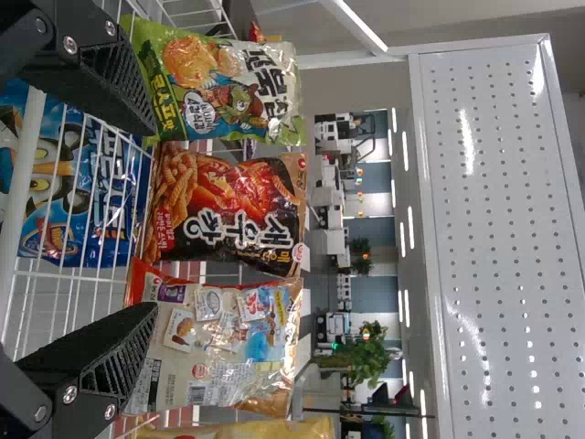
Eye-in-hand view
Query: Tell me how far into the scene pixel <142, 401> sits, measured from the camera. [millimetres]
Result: ~367mm.
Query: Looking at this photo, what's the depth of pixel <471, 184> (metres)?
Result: ~0.464m.
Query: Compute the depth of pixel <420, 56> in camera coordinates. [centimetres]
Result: ~52.0cm.
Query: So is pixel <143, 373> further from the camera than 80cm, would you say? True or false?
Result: False.
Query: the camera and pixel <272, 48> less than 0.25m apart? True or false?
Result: False.
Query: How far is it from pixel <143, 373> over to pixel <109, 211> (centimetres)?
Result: ~20.7cm.
